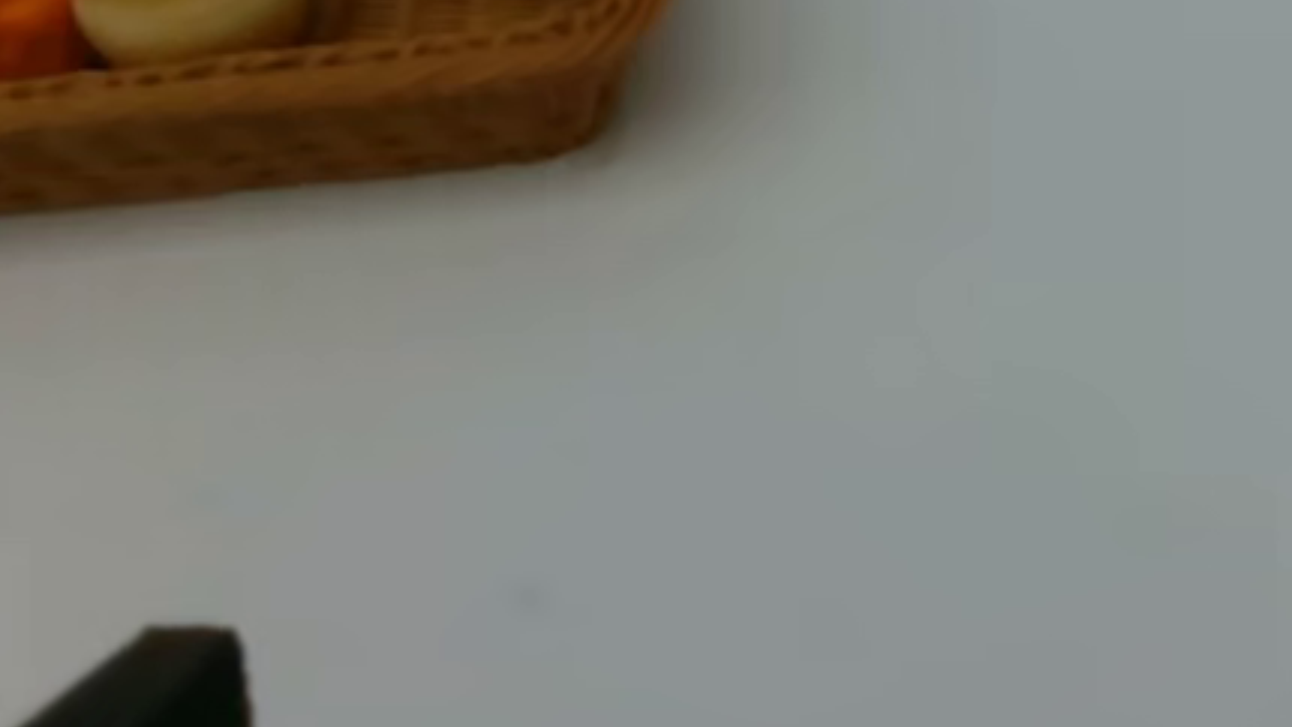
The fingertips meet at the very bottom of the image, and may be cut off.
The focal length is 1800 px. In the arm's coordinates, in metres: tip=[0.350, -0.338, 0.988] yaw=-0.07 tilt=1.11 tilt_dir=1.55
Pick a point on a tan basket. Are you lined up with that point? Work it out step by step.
Tan basket: at (229, 115)
Spot straight below the gripper: below the picture
Error right in the picture ≈ -0.187 m
Error up in the picture ≈ 0.315 m
Picture right, in the arm's axes = (cos(yaw), sin(yaw)) = (cos(-0.07), sin(-0.07)) = (0.998, -0.070)
Picture up, in the arm's axes = (-sin(yaw), cos(yaw)) = (0.070, 0.998)
Move = error right · picture right + error up · picture up = -0.187 · (0.998, -0.070) + 0.315 · (0.070, 0.998) = (-0.165, 0.327) m
Goal = tip + move = (0.350, -0.338) + (-0.165, 0.327) = (0.185, -0.011) m
Length of the move = √((-0.165)² + 0.327²) = 0.366 m
Lined up (within 0.02 m)? 0.366 ≥ 0.02, so no
